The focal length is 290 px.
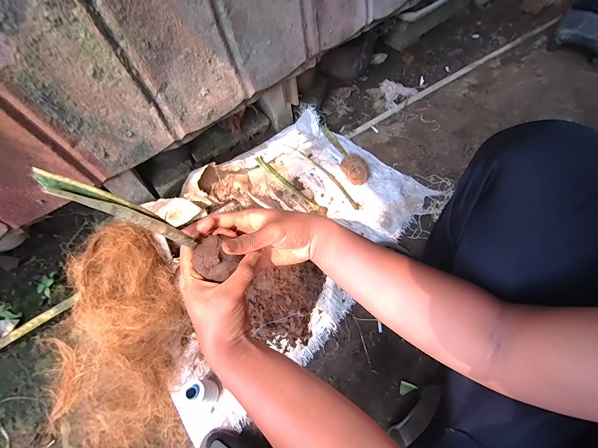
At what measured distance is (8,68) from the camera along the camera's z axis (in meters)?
0.433

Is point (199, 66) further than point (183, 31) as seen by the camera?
Yes

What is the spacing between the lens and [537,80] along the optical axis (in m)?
1.006

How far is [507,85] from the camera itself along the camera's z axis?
1.014 meters

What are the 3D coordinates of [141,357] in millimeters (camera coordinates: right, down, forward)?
(-329, 279, 595)

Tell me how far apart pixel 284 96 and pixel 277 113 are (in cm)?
9.2

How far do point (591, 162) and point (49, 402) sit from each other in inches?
41.79

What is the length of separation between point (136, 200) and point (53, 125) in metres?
0.316

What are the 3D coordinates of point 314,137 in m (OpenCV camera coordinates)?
(0.052, -0.297, 0.978)

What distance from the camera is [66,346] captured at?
697 millimetres

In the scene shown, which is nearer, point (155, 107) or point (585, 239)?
point (585, 239)

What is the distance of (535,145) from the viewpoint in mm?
318

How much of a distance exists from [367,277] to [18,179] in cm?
66.8

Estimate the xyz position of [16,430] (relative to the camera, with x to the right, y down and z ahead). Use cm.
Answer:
(-63.4, 46.4, 64.0)

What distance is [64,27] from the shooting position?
44.0 centimetres

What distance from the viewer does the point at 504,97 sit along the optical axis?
1.002 m

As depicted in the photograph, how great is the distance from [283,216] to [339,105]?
2.709 feet

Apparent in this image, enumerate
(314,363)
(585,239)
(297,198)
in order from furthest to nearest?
1. (297,198)
2. (314,363)
3. (585,239)

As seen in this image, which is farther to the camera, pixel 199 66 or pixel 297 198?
pixel 297 198

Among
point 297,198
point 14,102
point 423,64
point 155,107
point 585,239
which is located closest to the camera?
point 585,239

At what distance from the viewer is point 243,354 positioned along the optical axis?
12.86 inches

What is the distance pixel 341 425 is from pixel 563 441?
219 millimetres

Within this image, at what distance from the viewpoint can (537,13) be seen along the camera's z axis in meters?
1.156
